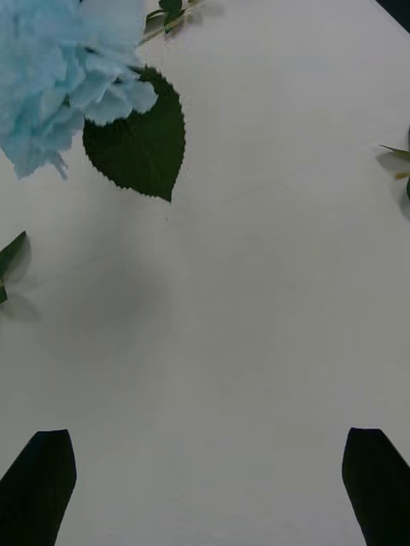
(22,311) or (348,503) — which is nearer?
(348,503)

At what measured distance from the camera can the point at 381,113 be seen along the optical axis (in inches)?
15.88

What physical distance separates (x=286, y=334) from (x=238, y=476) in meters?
0.139

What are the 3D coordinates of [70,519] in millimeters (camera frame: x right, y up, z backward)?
(-129, -244, -328)

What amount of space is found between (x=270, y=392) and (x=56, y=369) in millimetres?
244

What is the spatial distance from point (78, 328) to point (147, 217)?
16.3 centimetres

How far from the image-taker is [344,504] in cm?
28.0

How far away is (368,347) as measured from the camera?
0.318 meters

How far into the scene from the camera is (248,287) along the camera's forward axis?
0.368 metres

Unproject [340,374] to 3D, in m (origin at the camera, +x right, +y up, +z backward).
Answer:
(0.132, -0.095, -0.316)

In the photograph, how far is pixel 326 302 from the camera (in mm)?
342

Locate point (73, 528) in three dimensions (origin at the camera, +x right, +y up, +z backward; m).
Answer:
(-0.125, -0.249, -0.325)

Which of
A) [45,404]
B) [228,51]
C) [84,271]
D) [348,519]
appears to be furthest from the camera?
[228,51]

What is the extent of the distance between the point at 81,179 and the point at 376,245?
15.63 inches

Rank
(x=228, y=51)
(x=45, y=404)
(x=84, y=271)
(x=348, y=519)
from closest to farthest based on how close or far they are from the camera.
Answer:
(x=348, y=519) < (x=45, y=404) < (x=84, y=271) < (x=228, y=51)

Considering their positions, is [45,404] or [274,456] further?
[45,404]

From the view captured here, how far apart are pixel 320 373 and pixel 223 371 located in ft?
0.310

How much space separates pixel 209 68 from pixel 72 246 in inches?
13.21

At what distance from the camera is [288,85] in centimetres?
45.4

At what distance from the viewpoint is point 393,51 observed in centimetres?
43.2

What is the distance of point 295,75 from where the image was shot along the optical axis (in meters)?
0.457

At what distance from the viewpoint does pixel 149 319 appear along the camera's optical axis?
38.3 cm

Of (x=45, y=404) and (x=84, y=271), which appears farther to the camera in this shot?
(x=84, y=271)
